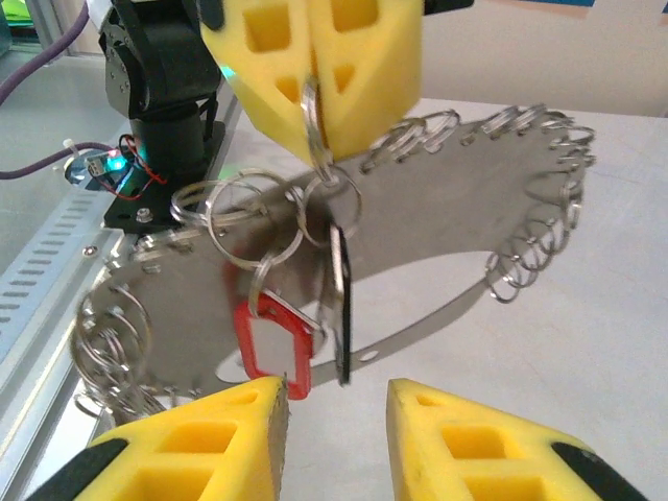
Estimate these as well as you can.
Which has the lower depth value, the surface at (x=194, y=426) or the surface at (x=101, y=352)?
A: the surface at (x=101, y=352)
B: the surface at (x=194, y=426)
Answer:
B: the surface at (x=194, y=426)
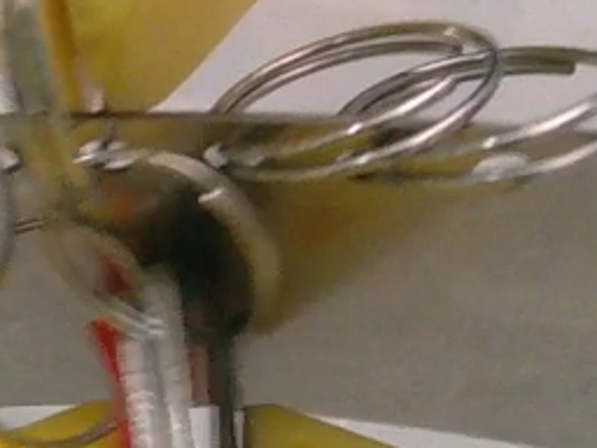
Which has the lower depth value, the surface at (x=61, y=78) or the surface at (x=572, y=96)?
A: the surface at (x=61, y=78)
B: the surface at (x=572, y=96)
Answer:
A: the surface at (x=61, y=78)
